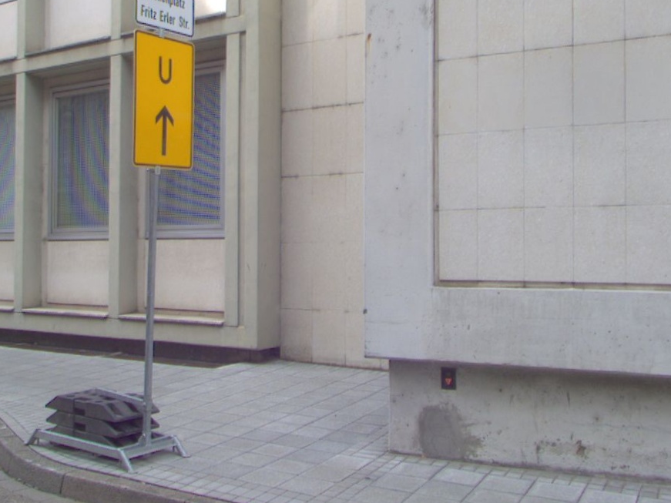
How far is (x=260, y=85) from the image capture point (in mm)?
9085

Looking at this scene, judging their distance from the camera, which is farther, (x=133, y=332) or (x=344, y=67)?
(x=133, y=332)

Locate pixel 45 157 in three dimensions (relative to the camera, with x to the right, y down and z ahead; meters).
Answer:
(-4.48, -1.39, 11.24)

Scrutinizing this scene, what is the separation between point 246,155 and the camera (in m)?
9.14

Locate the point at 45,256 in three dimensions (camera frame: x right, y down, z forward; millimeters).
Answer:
(-4464, 71, 11215)

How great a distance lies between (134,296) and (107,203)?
1.47 metres

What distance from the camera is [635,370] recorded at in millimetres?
4925

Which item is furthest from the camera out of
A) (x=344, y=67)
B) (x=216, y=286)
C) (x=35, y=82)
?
(x=35, y=82)

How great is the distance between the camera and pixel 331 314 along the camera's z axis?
30.3 feet

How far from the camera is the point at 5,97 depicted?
11.7 meters

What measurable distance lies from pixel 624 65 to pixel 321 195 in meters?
4.76

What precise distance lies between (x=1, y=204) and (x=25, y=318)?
1975mm

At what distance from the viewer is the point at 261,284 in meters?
9.11

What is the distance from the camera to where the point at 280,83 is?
9.45 meters

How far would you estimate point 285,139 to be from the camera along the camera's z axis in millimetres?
9522

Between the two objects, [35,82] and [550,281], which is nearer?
[550,281]

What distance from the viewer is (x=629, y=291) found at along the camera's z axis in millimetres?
4987

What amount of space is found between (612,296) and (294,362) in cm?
506

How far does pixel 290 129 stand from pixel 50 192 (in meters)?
4.19

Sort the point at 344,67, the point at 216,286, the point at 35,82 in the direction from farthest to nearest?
1. the point at 35,82
2. the point at 216,286
3. the point at 344,67

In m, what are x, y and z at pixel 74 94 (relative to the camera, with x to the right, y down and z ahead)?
(-3.92, -2.26, 10.93)

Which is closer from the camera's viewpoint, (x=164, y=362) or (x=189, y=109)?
(x=189, y=109)

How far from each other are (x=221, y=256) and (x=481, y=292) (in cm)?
511
